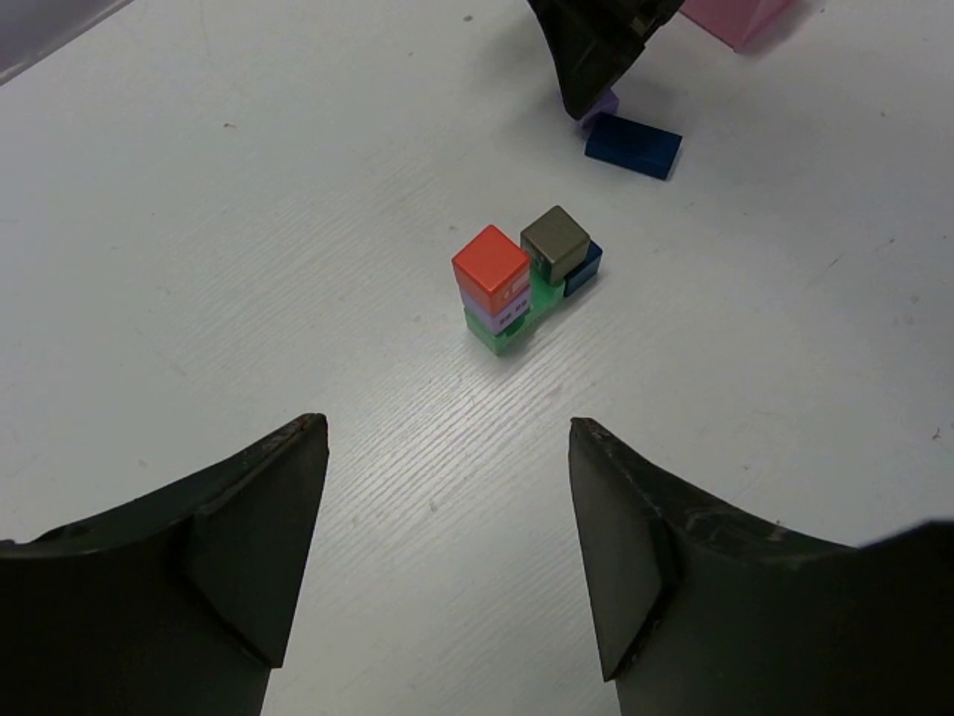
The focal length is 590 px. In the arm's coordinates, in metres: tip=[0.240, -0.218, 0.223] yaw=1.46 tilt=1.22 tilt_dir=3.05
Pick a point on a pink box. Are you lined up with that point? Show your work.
Pink box: at (734, 26)
Spot straight below the gripper: (474, 508)
Error right in the image ≈ 0.188 m
Error up in the image ≈ 0.335 m
Image right, in the arm's axes = (cos(yaw), sin(yaw)) = (cos(1.46), sin(1.46)) = (0.111, 0.994)
Image up, in the arm's axes = (-sin(yaw), cos(yaw)) = (-0.994, 0.111)
Move = error right × image right + error up × image up = 0.188 × (0.111, 0.994) + 0.335 × (-0.994, 0.111) = (-0.312, 0.224) m
New position = tip + move = (0.240, -0.218) + (-0.312, 0.224) = (-0.072, 0.006) m
Distance to move = √((-0.312)² + 0.224²) = 0.384 m
Lined up (within 0.02 m)? 0.384 ≥ 0.02, so no
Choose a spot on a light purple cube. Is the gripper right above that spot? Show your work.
Light purple cube: at (517, 306)
Spot straight below the gripper: (474, 508)
Error right in the image ≈ 0.026 m
Error up in the image ≈ 0.106 m
Image right, in the arm's axes = (cos(yaw), sin(yaw)) = (cos(1.46), sin(1.46)) = (0.111, 0.994)
Image up, in the arm's axes = (-sin(yaw), cos(yaw)) = (-0.994, 0.111)
Move = error right × image right + error up × image up = 0.026 × (0.111, 0.994) + 0.106 × (-0.994, 0.111) = (-0.102, 0.038) m
New position = tip + move = (0.240, -0.218) + (-0.102, 0.038) = (0.138, -0.180) m
Distance to move = √((-0.102)² + 0.038²) = 0.109 m
Lined up (within 0.02 m)? 0.109 ≥ 0.02, so no
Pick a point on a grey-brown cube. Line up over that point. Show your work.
Grey-brown cube: at (555, 242)
Spot straight below the gripper: (474, 508)
Error right in the image ≈ 0.048 m
Error up in the image ≈ 0.140 m
Image right, in the arm's axes = (cos(yaw), sin(yaw)) = (cos(1.46), sin(1.46)) = (0.111, 0.994)
Image up, in the arm's axes = (-sin(yaw), cos(yaw)) = (-0.994, 0.111)
Move = error right × image right + error up × image up = 0.048 × (0.111, 0.994) + 0.140 × (-0.994, 0.111) = (-0.134, 0.063) m
New position = tip + move = (0.240, -0.218) + (-0.134, 0.063) = (0.106, -0.155) m
Distance to move = √((-0.134)² + 0.063²) = 0.148 m
Lined up before moving (within 0.02 m)? 0.148 ≥ 0.02, so no
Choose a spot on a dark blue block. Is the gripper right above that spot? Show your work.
Dark blue block: at (631, 145)
Spot straight below the gripper: (474, 508)
Error right in the image ≈ 0.108 m
Error up in the image ≈ 0.240 m
Image right, in the arm's axes = (cos(yaw), sin(yaw)) = (cos(1.46), sin(1.46)) = (0.111, 0.994)
Image up, in the arm's axes = (-sin(yaw), cos(yaw)) = (-0.994, 0.111)
Move = error right × image right + error up × image up = 0.108 × (0.111, 0.994) + 0.240 × (-0.994, 0.111) = (-0.227, 0.134) m
New position = tip + move = (0.240, -0.218) + (-0.227, 0.134) = (0.013, -0.084) m
Distance to move = √((-0.227)² + 0.134²) = 0.264 m
Lined up (within 0.02 m)? 0.264 ≥ 0.02, so no
